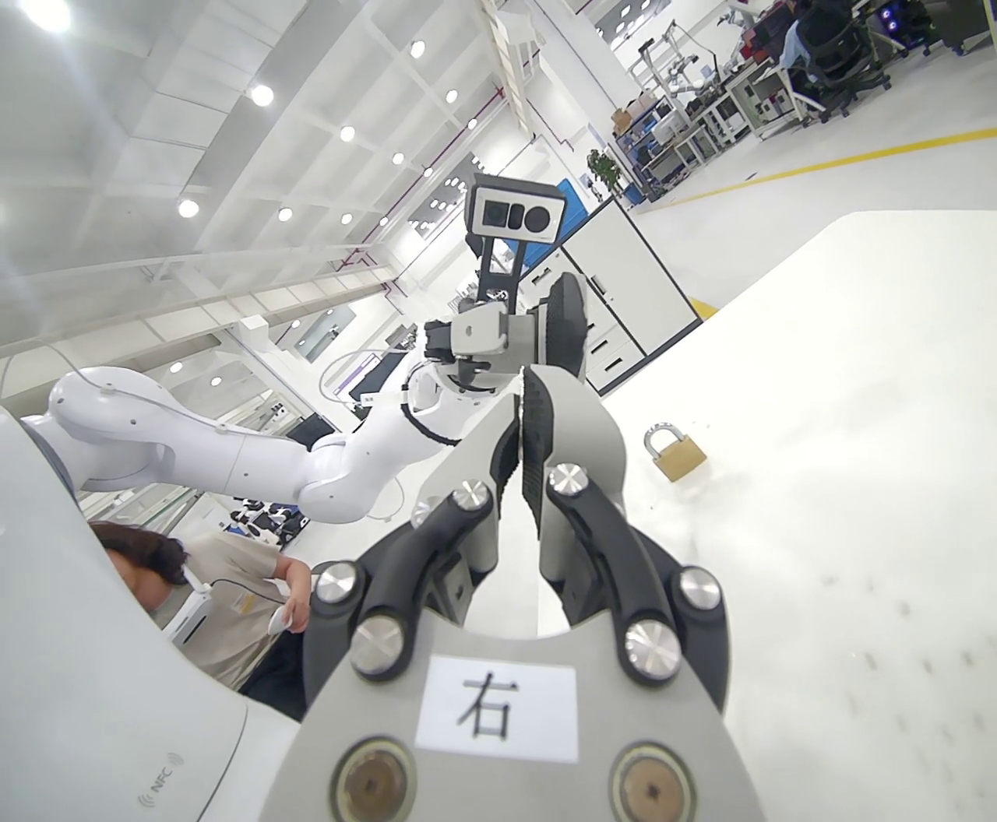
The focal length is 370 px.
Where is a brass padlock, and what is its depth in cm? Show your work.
Location: (683, 454)
Edges: (656, 464), (686, 436)
Size in the image = sqrt((686 - 656)^2 + (464 - 436)^2) = 41 px
Real size: about 4.2 cm
Depth = focal length * real size / size in the image = 370 * 4.2 / 41 = 37.9 cm
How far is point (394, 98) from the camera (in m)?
4.632
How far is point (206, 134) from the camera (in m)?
3.033
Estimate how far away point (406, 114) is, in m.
5.062
